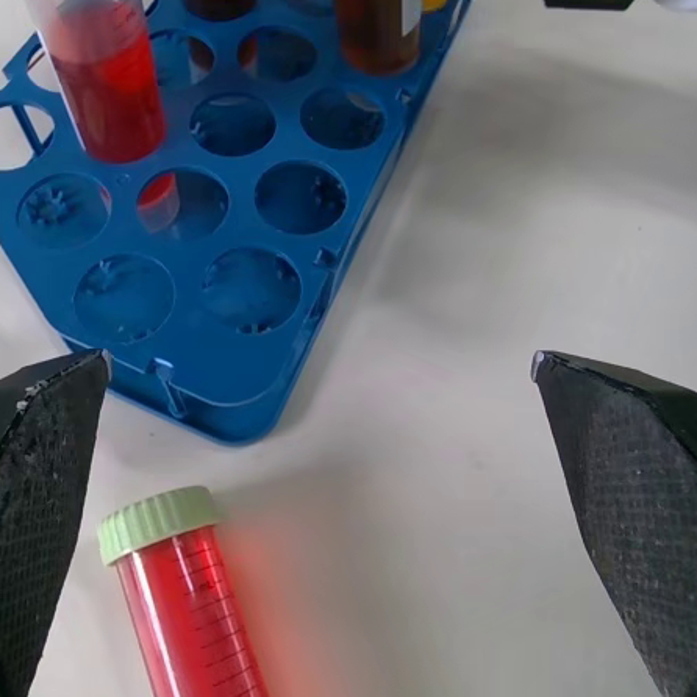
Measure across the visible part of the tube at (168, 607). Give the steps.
Actual size: about 2.7 cm
Opposite edges: (131, 618), (234, 590)
Size in pixels = sqrt((234 - 131)^2 + (618 - 590)^2) = 107 px
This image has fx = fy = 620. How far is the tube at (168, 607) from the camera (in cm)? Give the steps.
Depth = focal length * actual size / size in pixels = 620 * 2.7 / 107 = 15.6 cm
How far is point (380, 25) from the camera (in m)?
0.189
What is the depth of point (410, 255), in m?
0.224
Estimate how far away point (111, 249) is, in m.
0.175
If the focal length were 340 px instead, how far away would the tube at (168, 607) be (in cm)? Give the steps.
Depth = focal length * actual size / size in pixels = 340 * 2.7 / 107 = 8.6 cm
